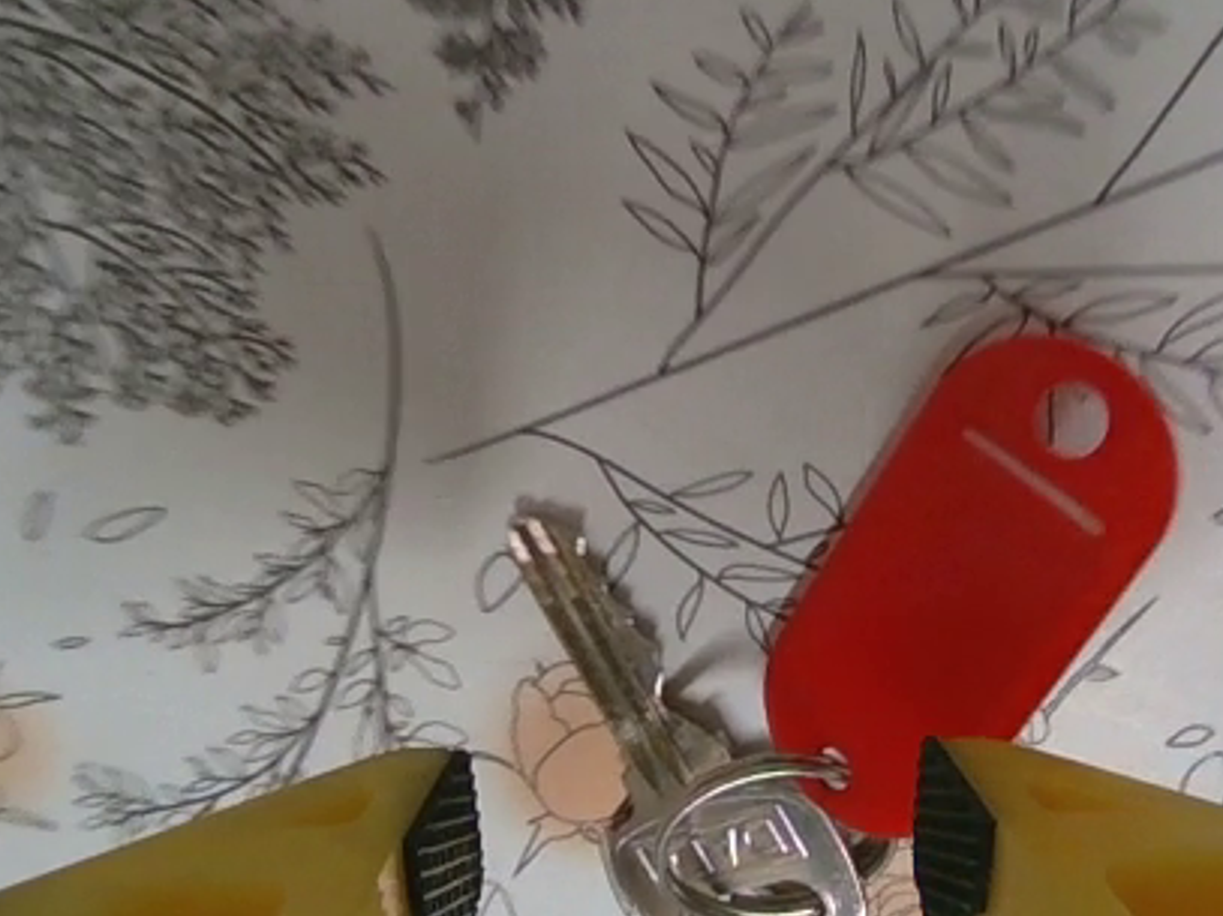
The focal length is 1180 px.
In pixel coordinates with the origin at the top-left and y increasing downward, which has the smaller y value: the key at [755, 878] or the red plastic tag at [990, 545]?
the red plastic tag

From the camera's viewpoint, on which side of the key at [755, 878] is the red plastic tag at [990, 545] not located: right or left?
left

Is the red plastic tag at [990, 545] less or more of a hazard to an arm working on the right side of the view than to one on the left?
more

